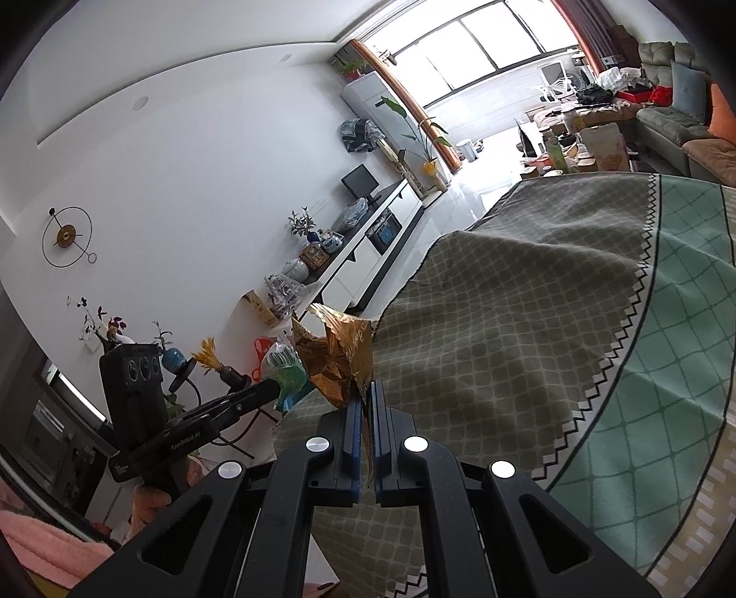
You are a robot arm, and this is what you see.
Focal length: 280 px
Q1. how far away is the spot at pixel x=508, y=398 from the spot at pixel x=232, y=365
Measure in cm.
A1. 176.3cm.

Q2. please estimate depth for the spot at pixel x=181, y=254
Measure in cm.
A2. 149.4cm.

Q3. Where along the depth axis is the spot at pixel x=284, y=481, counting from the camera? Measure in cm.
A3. 6.0cm.

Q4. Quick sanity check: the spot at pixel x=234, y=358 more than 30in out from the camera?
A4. Yes.

